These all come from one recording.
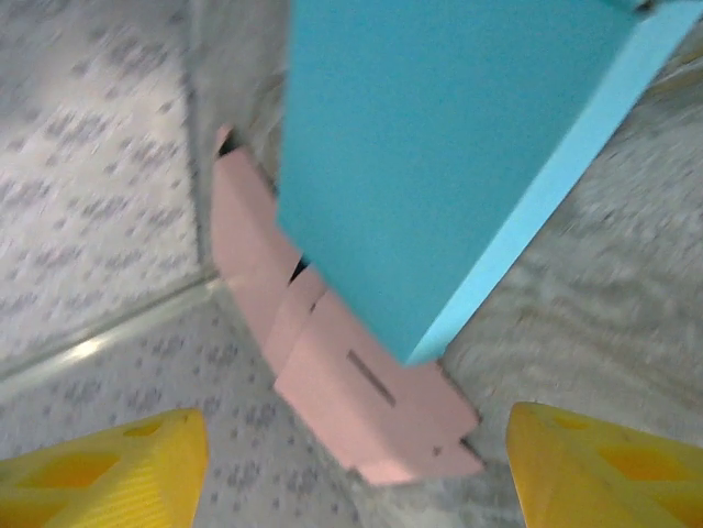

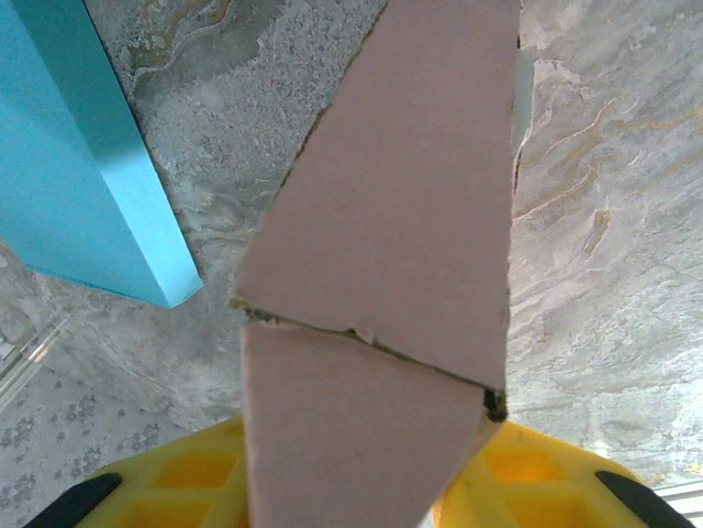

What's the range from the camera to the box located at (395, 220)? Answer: 2.6 inches.
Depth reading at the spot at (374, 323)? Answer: I'd estimate 2.3 inches.
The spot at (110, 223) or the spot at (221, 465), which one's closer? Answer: It looks like the spot at (221, 465) is nearer.
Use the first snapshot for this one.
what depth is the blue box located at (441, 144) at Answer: The blue box located at (441, 144) sits about 6.0 inches away.
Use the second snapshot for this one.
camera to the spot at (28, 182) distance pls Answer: Close to 9.2 inches.
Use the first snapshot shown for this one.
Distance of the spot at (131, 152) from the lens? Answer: Approximately 17.4 inches.
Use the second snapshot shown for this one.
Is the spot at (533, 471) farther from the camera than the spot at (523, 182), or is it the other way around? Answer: The spot at (523, 182) lies farther out.
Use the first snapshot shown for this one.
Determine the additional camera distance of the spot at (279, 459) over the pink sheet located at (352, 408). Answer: Roughly 10.4 inches.
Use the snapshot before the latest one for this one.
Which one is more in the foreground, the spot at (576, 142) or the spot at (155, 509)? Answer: The spot at (155, 509), it seems.
